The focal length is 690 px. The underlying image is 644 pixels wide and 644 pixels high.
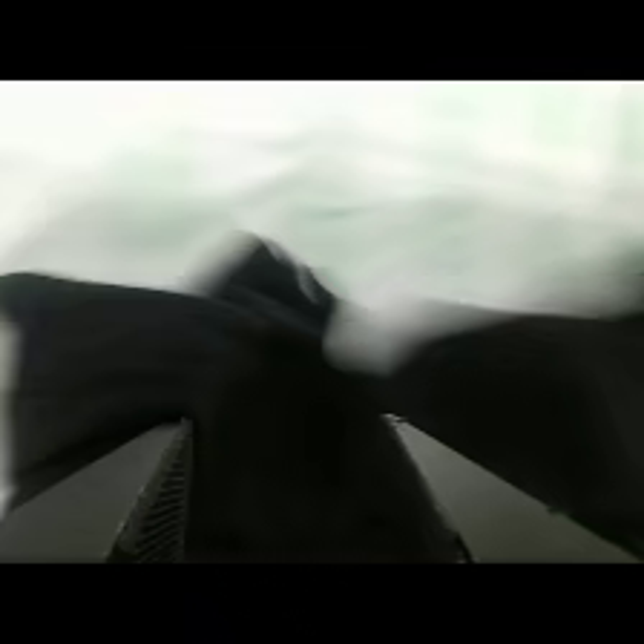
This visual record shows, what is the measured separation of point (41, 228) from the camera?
0.781 ft

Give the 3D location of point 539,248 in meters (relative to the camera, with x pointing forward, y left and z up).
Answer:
(0.375, -0.130, 0.046)

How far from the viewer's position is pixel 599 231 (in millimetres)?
401

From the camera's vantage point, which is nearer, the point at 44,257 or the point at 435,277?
the point at 44,257

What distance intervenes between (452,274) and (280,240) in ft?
0.323

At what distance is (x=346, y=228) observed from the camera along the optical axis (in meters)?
0.309

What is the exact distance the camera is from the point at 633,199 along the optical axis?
16.48 inches

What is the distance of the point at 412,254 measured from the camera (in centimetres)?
32.9

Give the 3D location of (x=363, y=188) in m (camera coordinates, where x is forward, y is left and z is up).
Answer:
(0.316, -0.029, 0.066)

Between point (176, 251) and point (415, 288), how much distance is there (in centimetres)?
12.0

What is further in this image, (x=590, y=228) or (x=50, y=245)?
(x=590, y=228)

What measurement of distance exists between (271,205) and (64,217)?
0.085 meters

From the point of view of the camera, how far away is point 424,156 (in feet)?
1.095

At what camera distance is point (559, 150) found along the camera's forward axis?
386 mm

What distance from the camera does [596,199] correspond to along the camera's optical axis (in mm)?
401

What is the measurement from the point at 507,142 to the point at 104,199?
219 millimetres

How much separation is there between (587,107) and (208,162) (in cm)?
24.5

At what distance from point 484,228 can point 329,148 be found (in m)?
0.100

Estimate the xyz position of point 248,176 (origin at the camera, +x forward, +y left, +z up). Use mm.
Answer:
(284, 21, 64)

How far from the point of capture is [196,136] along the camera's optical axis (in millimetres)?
271

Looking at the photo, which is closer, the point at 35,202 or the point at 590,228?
the point at 35,202
